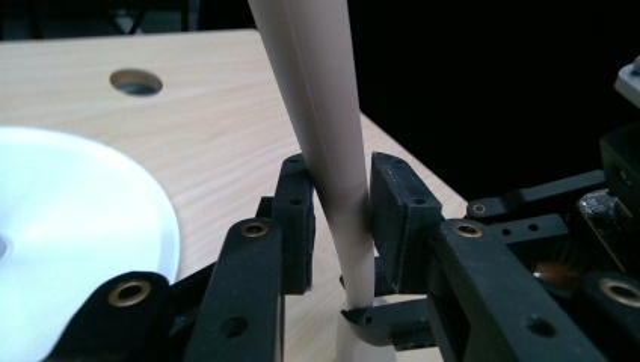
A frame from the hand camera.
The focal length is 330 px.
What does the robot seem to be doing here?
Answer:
The gripper seems to be holding a long, pale rod between its jaws.
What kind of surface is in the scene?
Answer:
It is a light wood-grain tabletop with a round hole in it.
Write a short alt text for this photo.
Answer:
Black gripper jaws close around a pale rod beside a round white object on a wooden table.
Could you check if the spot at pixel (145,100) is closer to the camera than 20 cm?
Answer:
No
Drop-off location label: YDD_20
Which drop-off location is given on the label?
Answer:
YDD_20
